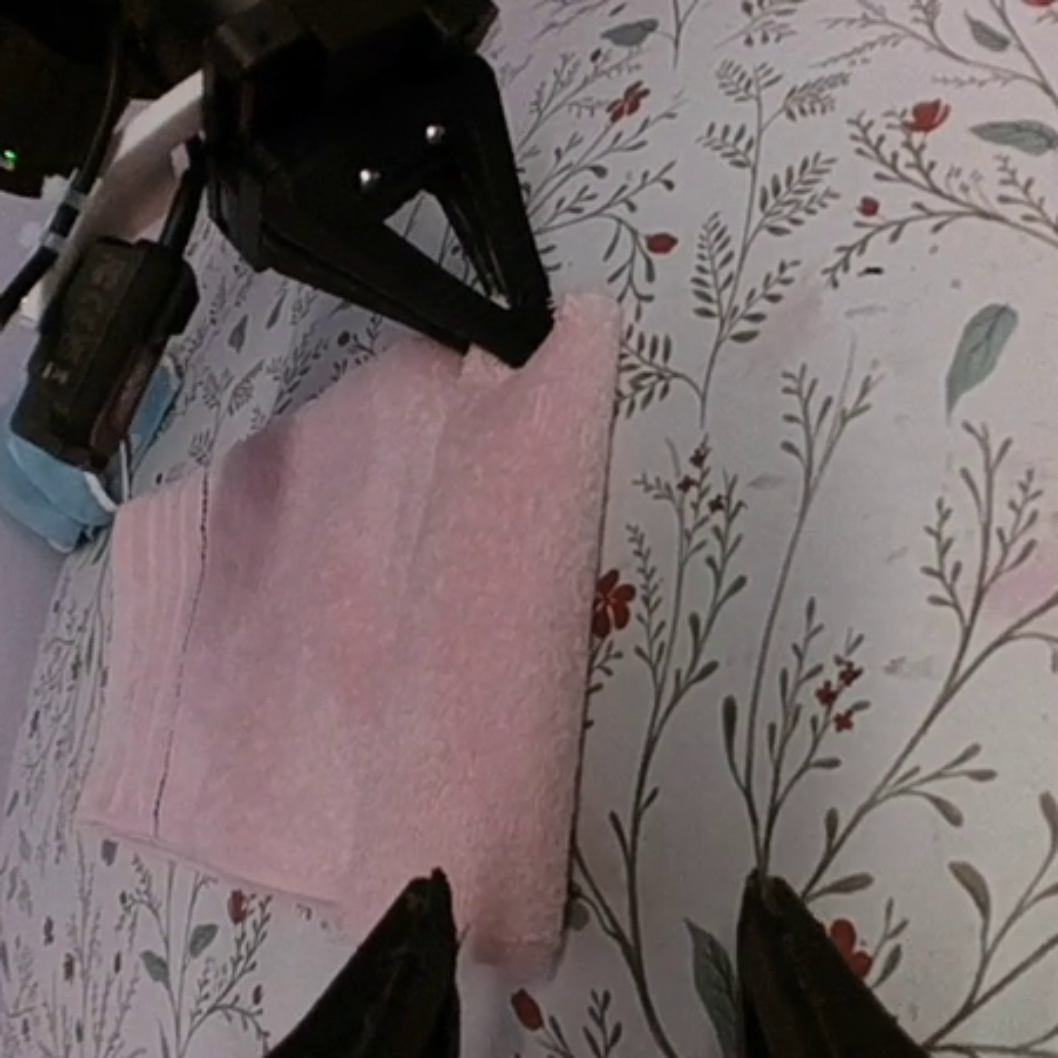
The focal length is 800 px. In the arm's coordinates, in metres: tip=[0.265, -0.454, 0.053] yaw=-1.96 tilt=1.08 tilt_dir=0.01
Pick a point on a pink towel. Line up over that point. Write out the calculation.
Pink towel: pixel (353, 636)
Going straight down, the gripper lands at: (755, 906)
Error right in the picture: about -0.099 m
Error up in the picture: about 0.067 m
Picture right, in the arm's axes = (cos(yaw), sin(yaw)) = (cos(-1.96), sin(-1.96)) = (-0.379, -0.925)
Picture up, in the arm's axes = (-sin(yaw), cos(yaw)) = (0.925, -0.379)
Move = error right * picture right + error up * picture up = -0.099 * (-0.379, -0.925) + 0.067 * (0.925, -0.379) = (0.099, 0.066) m
Goal = tip + move = (0.265, -0.454) + (0.099, 0.066) = (0.364, -0.388) m
Distance to move = sqrt(0.099^2 + 0.066^2) = 0.119 m
Lined up already (within 0.02 m)? 0.119 >= 0.02, so no
